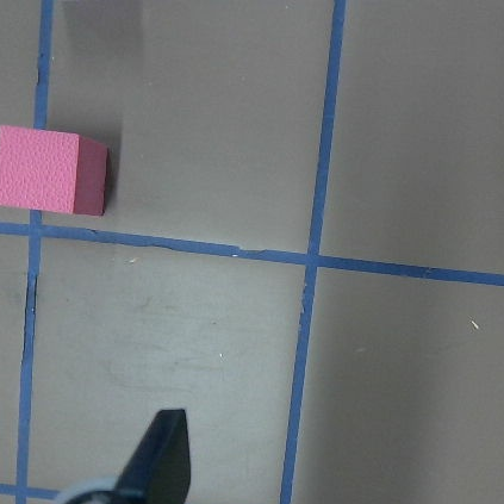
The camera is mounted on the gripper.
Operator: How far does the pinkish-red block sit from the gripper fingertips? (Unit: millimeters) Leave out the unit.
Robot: 341
